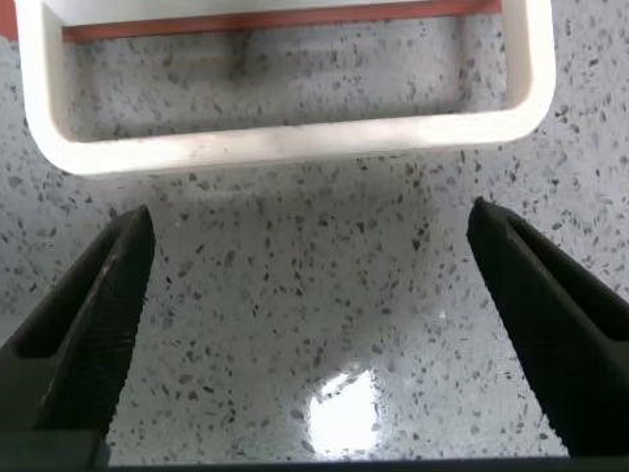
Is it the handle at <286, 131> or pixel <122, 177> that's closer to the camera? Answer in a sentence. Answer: Comparing the handle at <286, 131> with pixel <122, 177>, the nearer to the camera is the handle at <286, 131>.
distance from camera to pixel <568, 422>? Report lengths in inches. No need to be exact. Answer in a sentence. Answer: In this image, the depth of pixel <568, 422> is roughly 3 inches.
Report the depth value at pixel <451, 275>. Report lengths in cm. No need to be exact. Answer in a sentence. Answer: Measured from the camera, pixel <451, 275> is 16 centimetres away.
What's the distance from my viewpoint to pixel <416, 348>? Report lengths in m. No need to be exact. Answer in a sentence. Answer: In camera coordinates, pixel <416, 348> has a depth of 0.16 metres.
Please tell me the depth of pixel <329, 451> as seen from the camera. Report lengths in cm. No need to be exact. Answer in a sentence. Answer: Pixel <329, 451> has a depth from the camera of 16 centimetres.
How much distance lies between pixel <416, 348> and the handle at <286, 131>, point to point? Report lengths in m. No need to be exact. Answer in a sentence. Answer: The straight-line distance between pixel <416, 348> and the handle at <286, 131> is 0.10 metres.
